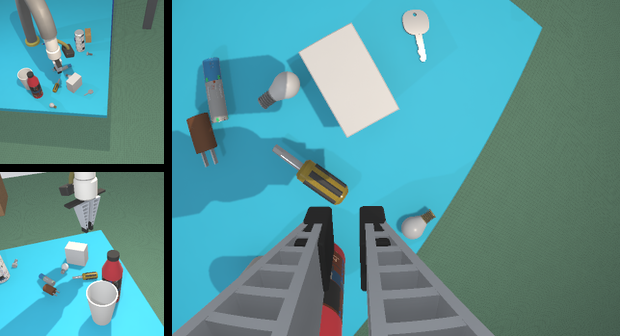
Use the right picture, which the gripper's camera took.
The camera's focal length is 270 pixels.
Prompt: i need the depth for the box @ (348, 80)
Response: 18.0 cm

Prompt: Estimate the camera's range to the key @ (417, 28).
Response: 24.0 cm

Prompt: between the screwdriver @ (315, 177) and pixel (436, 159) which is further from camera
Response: pixel (436, 159)

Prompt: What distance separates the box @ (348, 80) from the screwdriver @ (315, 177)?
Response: 10.4 cm

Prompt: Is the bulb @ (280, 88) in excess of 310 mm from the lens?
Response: nope

